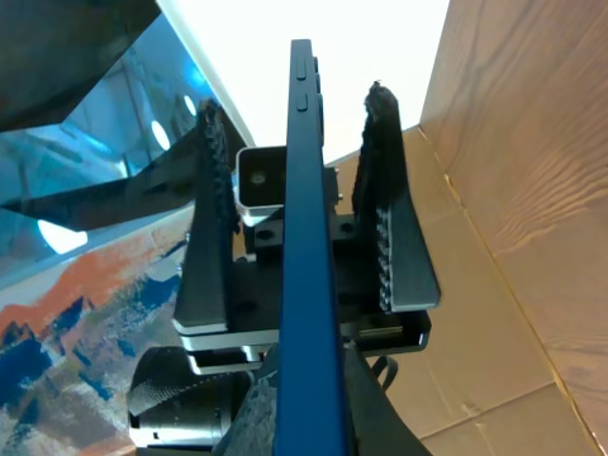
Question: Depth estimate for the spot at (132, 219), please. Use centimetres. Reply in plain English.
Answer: Estimated at 93.9 cm.

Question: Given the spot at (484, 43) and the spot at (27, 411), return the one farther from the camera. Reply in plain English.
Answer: The spot at (27, 411) is farther.

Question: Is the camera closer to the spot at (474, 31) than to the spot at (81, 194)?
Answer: Yes

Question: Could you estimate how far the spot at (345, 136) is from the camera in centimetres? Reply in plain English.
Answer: Around 86.7 cm.

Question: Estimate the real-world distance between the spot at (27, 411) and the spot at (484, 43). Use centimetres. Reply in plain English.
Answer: approx 110.9 cm

